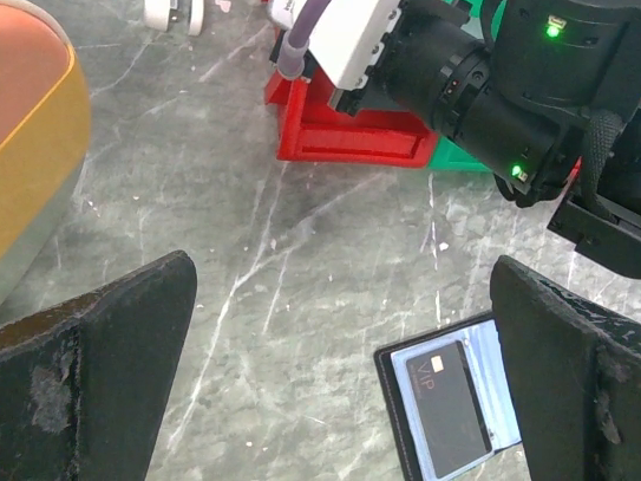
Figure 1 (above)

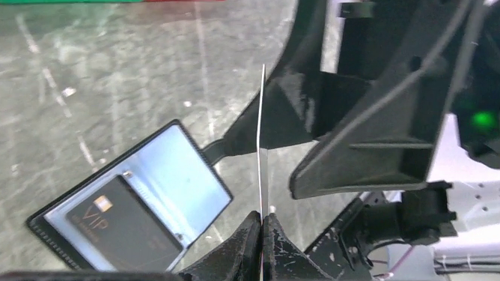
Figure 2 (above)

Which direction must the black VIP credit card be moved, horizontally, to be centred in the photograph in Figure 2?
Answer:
right
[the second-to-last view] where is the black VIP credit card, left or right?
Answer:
right
